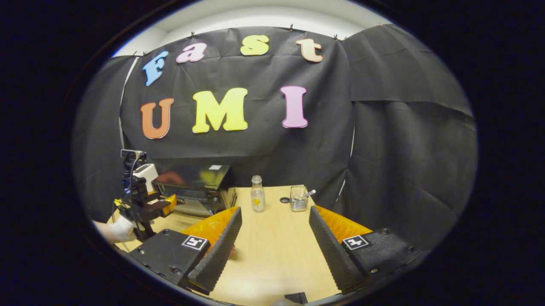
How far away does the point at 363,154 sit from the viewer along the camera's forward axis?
74.8 cm

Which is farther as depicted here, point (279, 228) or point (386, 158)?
point (386, 158)

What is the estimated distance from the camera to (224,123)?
0.78 meters

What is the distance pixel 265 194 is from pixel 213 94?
75.4cm

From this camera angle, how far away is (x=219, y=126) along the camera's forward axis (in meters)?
0.78

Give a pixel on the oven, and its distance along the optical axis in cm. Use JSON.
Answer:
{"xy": [198, 185], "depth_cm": 43.8}

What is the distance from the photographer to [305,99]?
2.486ft

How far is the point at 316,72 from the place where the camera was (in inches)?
27.45

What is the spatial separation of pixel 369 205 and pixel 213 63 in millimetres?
1481

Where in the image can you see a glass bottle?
[256,199]

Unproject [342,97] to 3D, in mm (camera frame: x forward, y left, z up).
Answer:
(761, -477, 464)

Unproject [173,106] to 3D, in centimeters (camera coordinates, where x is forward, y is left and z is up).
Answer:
(67.2, 65.9, 38.2)

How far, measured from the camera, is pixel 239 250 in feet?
1.13

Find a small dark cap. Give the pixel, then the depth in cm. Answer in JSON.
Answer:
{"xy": [284, 199], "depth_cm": 62.5}

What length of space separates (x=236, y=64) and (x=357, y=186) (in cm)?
124.0

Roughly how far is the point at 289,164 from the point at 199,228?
0.81 m

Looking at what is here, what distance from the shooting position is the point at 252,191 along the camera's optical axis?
525mm

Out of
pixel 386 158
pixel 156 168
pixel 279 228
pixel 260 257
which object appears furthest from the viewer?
pixel 156 168

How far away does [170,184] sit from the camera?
1.403ft

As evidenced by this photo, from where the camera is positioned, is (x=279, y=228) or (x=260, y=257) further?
(x=279, y=228)
